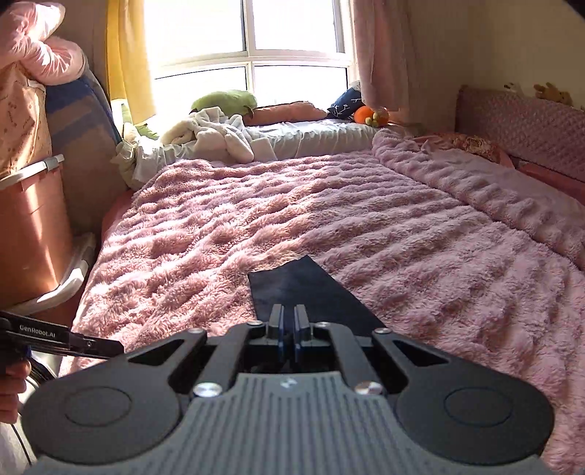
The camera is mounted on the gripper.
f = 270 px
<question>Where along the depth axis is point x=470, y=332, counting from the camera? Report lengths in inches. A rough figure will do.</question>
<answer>about 11 in</answer>
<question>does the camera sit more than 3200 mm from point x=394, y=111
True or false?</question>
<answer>false</answer>
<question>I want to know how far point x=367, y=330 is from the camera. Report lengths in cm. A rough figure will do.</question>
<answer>about 31 cm</answer>
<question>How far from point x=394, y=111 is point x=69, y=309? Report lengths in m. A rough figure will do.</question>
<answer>about 1.85 m</answer>
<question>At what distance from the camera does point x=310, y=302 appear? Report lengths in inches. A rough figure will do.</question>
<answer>about 15 in</answer>
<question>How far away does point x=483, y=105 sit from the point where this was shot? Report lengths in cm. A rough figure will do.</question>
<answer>about 142 cm</answer>
